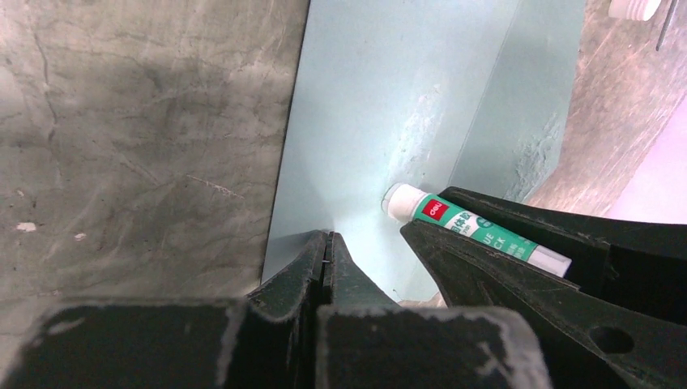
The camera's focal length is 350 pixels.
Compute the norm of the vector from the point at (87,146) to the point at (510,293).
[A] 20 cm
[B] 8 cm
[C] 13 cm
[C]
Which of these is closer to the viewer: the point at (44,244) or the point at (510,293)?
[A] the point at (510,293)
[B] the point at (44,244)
[B]
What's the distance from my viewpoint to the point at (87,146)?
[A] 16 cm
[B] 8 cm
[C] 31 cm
[B]
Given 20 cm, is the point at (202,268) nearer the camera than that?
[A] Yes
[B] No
[A]
